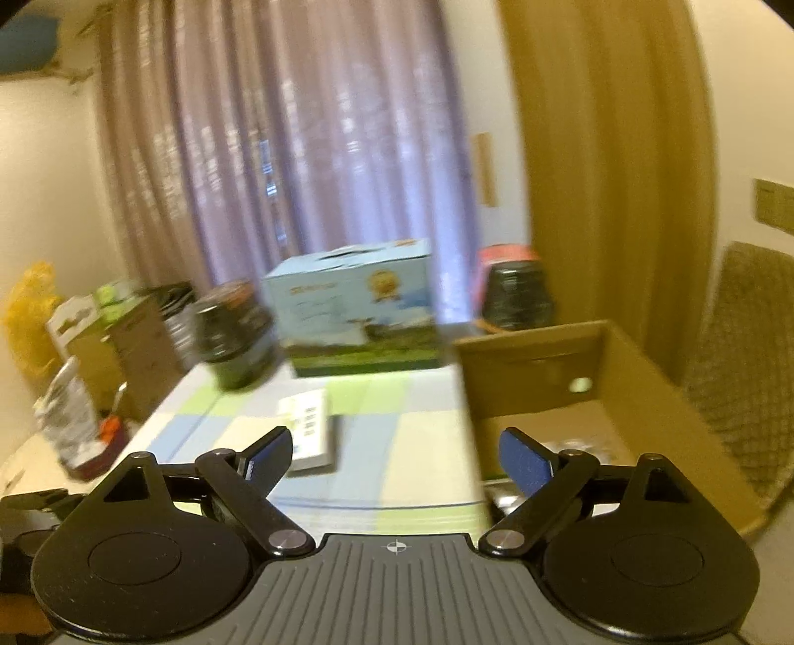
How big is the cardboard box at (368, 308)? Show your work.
Real size ≈ 26.3 cm
Edge pixels: (276, 318), (431, 302)
Apparent size = √((431 − 276)² + (318 − 302)²) = 156 px
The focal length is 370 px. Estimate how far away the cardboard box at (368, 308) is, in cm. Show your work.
Depth = focal length × real size / apparent size = 370 × 26.3 / 156 = 62.4 cm
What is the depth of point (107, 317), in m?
1.223
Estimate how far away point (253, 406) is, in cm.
61.7
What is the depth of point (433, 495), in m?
0.404
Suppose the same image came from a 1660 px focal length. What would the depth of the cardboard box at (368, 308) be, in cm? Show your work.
Depth = focal length × real size / apparent size = 1660 × 26.3 / 156 = 279.9 cm
